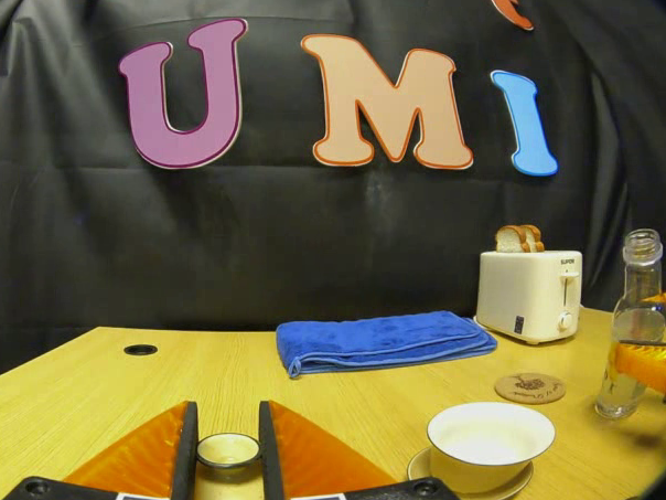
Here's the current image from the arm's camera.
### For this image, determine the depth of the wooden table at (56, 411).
Roughly 236 millimetres.

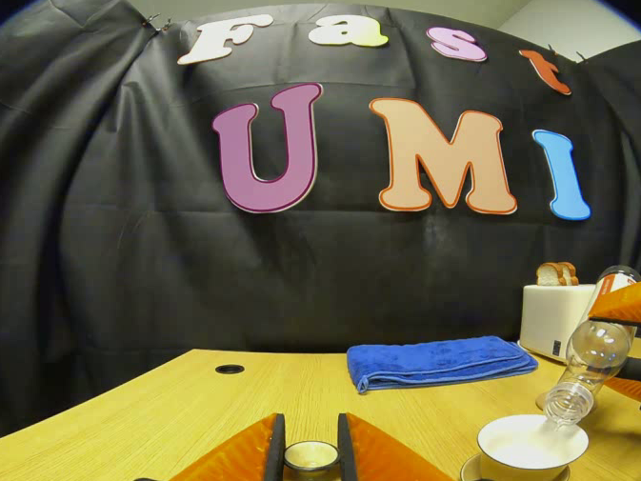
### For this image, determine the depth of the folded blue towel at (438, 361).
Roughly 490 millimetres.

